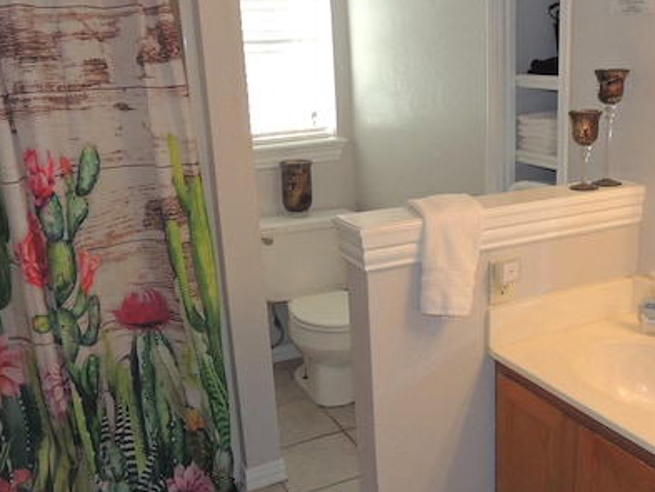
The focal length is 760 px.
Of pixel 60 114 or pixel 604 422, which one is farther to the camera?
pixel 60 114

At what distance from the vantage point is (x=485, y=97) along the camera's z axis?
2.82 m

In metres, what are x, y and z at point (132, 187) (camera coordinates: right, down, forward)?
(-0.62, -0.19, 2.51)

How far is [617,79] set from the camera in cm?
195

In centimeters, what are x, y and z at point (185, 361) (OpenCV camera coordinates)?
(-48, 39, 264)

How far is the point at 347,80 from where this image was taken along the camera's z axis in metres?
3.83

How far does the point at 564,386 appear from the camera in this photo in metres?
1.73

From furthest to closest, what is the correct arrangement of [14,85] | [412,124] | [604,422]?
[412,124] → [14,85] → [604,422]

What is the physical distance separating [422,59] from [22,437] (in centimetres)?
208

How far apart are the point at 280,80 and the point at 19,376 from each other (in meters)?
1.88

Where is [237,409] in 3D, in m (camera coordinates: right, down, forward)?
(-0.32, 0.59, 2.79)

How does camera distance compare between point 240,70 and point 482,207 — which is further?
point 240,70

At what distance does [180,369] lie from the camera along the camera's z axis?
2.69 metres

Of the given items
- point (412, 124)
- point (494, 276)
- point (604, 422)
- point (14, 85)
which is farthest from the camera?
point (412, 124)

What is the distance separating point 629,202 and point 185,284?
142 centimetres

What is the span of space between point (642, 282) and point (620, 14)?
29.4 inches

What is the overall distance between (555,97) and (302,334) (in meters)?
1.41

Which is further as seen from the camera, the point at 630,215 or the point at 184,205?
the point at 184,205

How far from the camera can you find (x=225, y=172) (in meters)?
2.56

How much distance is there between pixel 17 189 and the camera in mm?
2338

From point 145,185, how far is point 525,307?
1.29 meters

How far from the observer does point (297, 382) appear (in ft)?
11.9

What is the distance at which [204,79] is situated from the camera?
2481 millimetres
